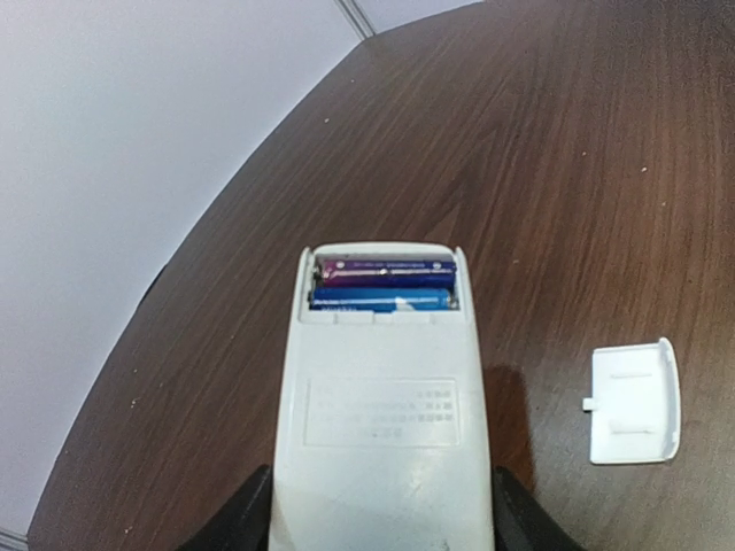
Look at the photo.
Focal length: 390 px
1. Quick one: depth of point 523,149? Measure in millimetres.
245mm.
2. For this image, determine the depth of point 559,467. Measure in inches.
5.1in.
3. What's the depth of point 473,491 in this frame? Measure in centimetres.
8.0cm.
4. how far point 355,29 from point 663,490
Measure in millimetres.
872mm.
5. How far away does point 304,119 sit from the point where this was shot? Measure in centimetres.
53.2cm.
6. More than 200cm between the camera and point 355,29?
No.
